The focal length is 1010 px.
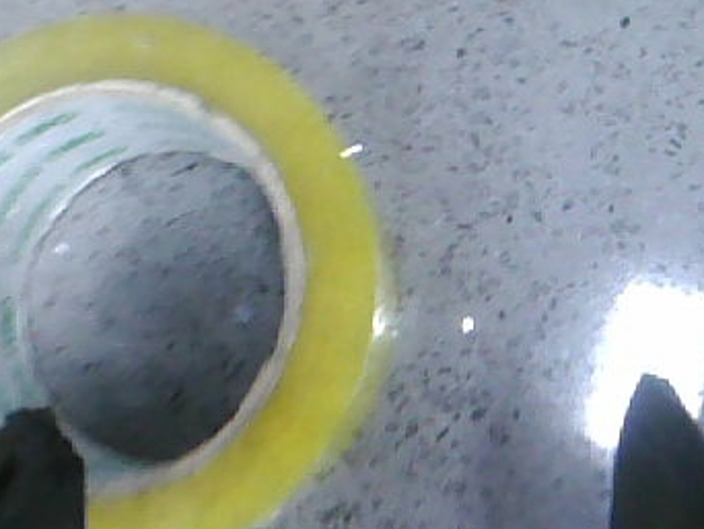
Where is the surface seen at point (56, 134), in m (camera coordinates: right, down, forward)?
(-0.065, -0.028, 0.223)

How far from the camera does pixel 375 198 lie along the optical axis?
245 millimetres

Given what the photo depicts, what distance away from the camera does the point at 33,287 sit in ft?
0.836

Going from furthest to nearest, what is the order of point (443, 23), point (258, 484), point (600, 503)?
point (443, 23) > point (600, 503) > point (258, 484)

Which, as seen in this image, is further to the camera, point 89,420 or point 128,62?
point 89,420

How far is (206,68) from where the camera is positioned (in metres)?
0.205

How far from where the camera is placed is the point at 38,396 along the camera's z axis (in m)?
0.248

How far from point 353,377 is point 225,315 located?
0.062 metres

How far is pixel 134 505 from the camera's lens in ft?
0.636

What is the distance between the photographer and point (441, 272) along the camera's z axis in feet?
0.787

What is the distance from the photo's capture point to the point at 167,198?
25.3 cm

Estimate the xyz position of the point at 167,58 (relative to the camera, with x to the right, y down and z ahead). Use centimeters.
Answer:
(-3.7, -4.2, 20.6)

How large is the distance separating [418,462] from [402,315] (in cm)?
3.4

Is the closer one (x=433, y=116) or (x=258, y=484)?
(x=258, y=484)

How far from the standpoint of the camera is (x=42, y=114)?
0.698 ft

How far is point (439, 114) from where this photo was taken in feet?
0.804

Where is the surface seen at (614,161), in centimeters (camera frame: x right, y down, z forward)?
(6.2, -2.4, 23.8)

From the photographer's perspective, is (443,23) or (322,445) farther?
(443,23)

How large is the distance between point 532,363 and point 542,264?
0.023m

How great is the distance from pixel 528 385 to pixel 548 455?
0.016 m

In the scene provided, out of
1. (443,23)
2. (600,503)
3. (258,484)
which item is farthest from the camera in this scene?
(443,23)

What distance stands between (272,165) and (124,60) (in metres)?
0.039

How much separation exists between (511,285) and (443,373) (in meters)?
0.026
